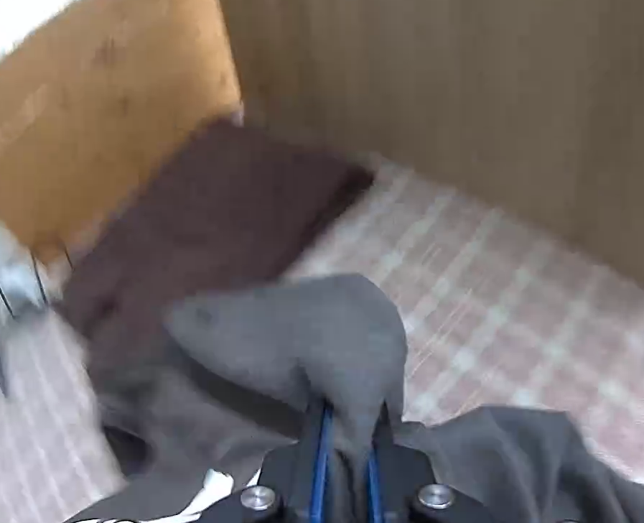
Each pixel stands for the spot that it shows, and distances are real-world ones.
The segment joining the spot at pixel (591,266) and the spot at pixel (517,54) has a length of 162 millimetres.
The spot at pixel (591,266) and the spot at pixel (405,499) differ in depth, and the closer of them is the spot at pixel (405,499).
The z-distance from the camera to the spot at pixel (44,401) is 377 millimetres.
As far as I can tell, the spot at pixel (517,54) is 254 millimetres from the camera.
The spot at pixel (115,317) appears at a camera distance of 395 millimetres.
